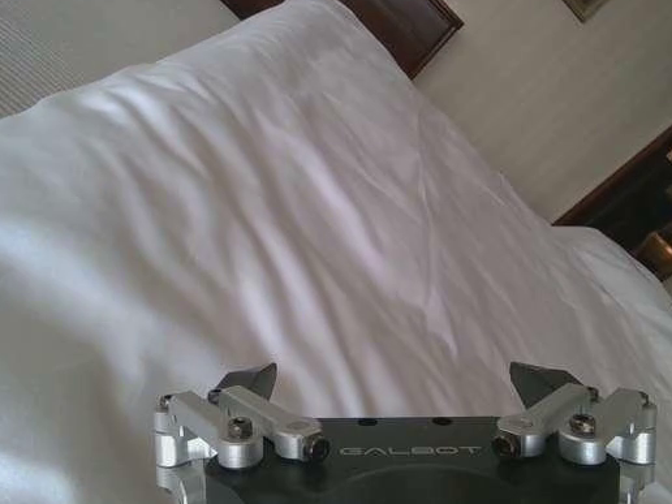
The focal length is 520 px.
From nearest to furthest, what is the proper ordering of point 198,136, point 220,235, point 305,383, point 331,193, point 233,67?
point 305,383, point 220,235, point 198,136, point 331,193, point 233,67

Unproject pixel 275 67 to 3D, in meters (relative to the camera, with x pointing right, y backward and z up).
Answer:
(-0.073, -0.632, 0.225)

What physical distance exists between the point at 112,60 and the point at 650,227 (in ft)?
11.944

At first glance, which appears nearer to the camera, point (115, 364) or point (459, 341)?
point (115, 364)

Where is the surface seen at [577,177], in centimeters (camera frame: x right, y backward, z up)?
(169.6, -350.9, 52.1)

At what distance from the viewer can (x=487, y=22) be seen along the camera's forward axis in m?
3.103

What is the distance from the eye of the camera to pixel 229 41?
67.8 centimetres

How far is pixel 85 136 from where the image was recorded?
0.290 meters

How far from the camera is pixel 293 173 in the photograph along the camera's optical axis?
1.463 ft

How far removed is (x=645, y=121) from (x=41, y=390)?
389.0 cm

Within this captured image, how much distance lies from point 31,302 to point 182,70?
12.09 inches

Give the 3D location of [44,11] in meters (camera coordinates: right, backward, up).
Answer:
(-0.384, -0.701, 0.319)

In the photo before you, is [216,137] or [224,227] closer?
[224,227]

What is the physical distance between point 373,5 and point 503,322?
2.543m

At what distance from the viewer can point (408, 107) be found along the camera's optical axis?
1.019 metres

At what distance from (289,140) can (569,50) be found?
10.699ft

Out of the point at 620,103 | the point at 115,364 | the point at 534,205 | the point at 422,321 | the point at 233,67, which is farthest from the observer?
the point at 534,205

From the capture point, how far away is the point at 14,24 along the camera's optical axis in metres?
0.636

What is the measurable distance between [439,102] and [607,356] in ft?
9.248

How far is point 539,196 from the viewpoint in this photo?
359.5cm

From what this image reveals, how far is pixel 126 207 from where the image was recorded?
10.45 inches

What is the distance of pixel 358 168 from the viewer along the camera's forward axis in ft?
1.824

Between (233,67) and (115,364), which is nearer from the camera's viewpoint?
(115,364)
